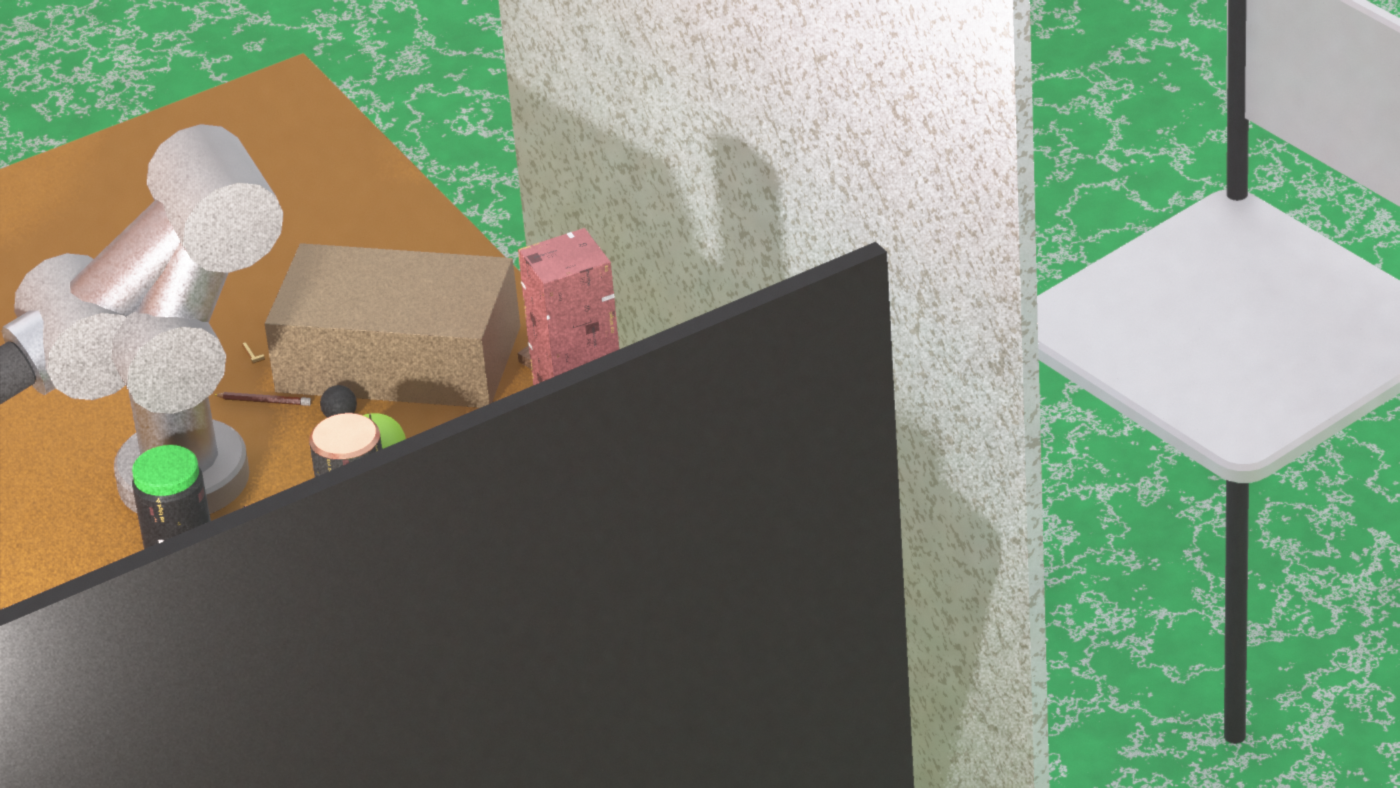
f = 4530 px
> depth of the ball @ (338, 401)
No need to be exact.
16 ft
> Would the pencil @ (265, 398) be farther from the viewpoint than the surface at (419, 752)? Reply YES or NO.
YES
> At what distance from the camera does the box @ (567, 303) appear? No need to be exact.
16 ft
